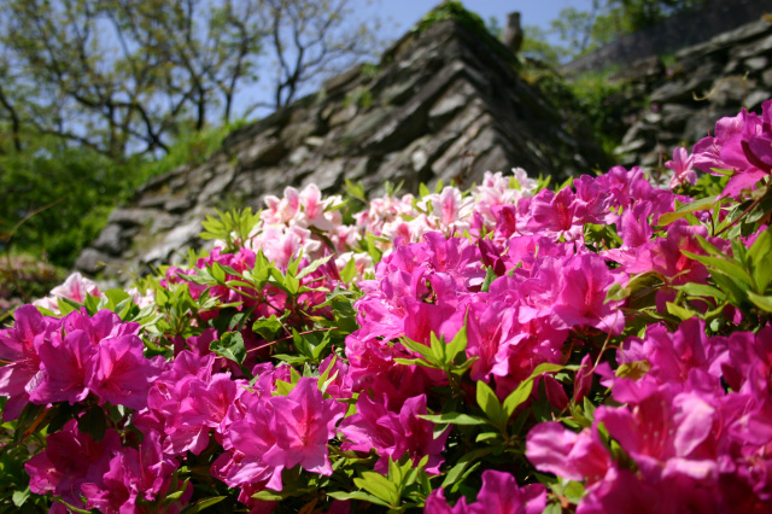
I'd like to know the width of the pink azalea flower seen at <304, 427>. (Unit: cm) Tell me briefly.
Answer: About 6.4 centimeters.
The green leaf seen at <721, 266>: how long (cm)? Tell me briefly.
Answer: 5.2 centimeters, roughly.
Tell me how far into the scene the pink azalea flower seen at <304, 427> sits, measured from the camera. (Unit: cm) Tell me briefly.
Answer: About 45.1 centimeters from the camera.
